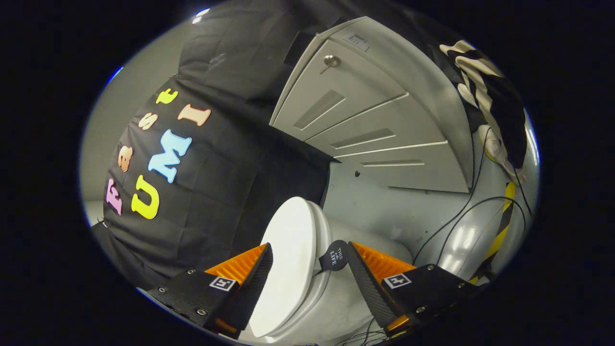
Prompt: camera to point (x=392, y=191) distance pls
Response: Approximately 60.4 cm.

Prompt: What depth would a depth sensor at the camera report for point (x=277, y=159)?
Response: Approximately 109.4 cm.

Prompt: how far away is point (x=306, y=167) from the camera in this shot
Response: Approximately 119.7 cm.

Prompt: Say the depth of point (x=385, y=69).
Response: Approximately 11.1 cm.

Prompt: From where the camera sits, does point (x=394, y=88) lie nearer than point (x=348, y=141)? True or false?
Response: True.

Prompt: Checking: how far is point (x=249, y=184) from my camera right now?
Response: Approximately 96.7 cm.

